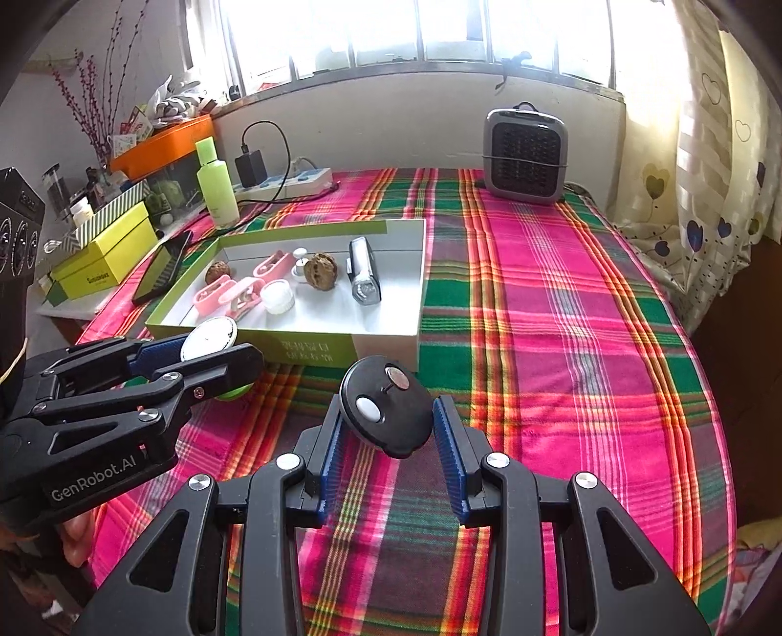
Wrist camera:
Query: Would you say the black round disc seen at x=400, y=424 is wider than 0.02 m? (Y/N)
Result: Y
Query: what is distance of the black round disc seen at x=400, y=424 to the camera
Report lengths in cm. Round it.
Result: The black round disc seen at x=400, y=424 sits about 11 cm away.
